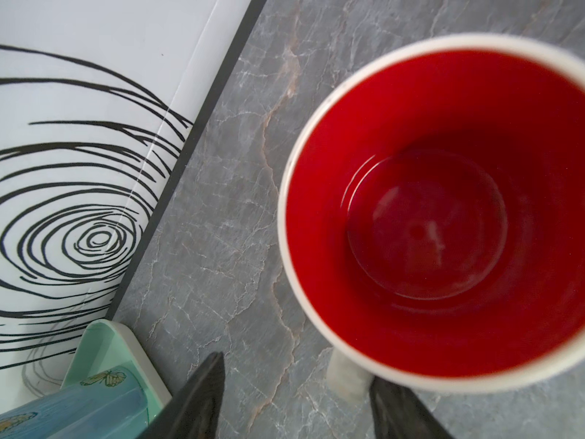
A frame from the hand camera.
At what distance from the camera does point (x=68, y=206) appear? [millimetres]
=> Close to 220 mm.
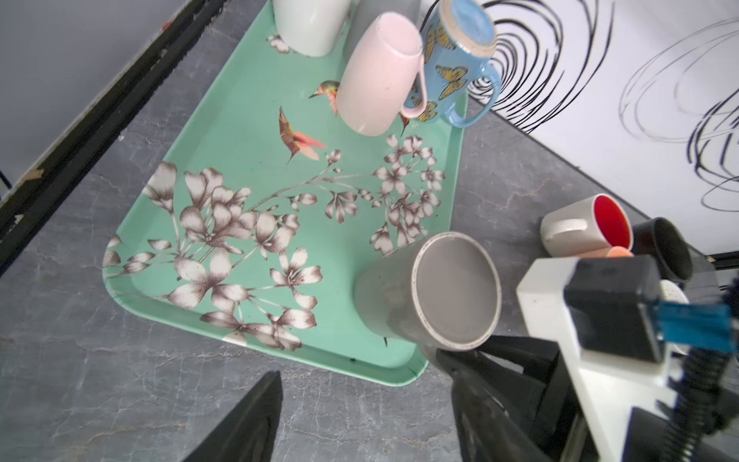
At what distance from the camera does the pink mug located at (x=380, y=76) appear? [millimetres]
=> Close to 266 mm.
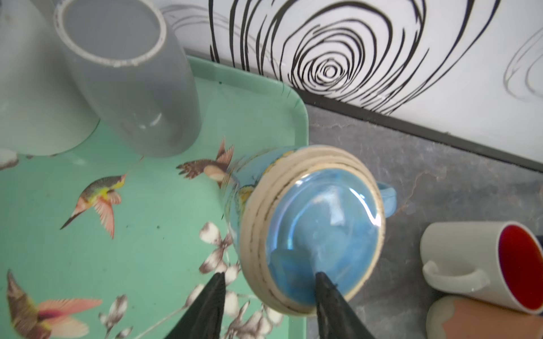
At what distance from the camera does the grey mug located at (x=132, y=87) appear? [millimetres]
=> Close to 113 mm.
